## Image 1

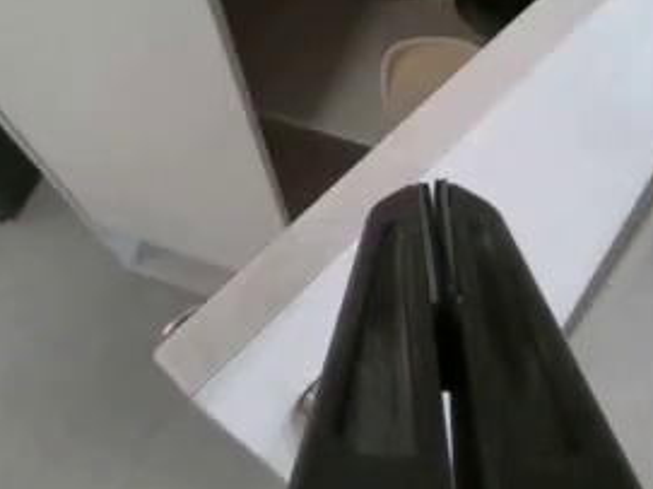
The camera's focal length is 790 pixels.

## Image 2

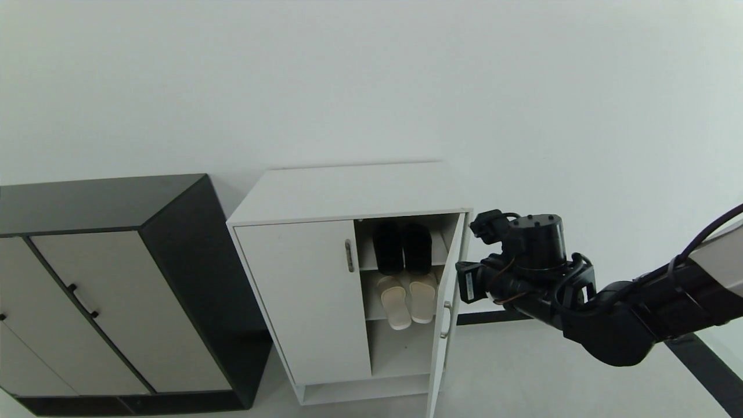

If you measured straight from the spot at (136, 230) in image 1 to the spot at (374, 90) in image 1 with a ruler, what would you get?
About 39.1 centimetres.
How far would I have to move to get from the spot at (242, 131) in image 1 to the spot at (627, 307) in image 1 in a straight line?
It comes to 51.3 centimetres.
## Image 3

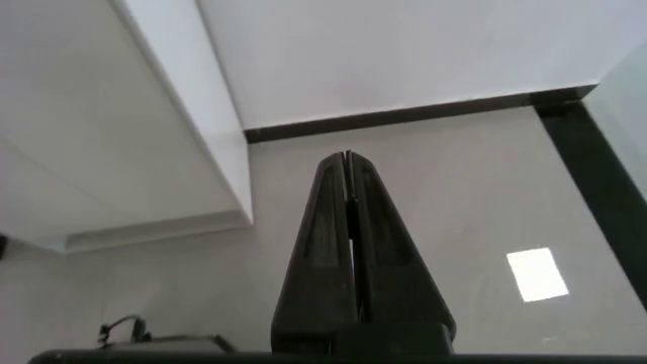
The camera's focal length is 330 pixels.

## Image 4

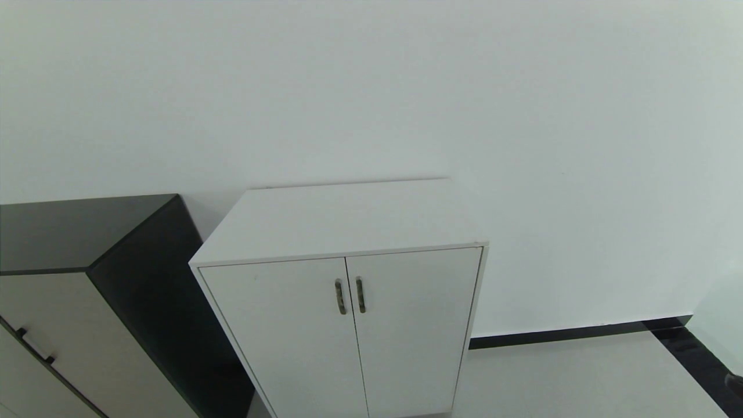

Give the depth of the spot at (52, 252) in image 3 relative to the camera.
Maybe 88.2 centimetres.
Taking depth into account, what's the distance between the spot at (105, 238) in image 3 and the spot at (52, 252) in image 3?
About 15.9 centimetres apart.
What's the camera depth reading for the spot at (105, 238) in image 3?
86.9 centimetres.
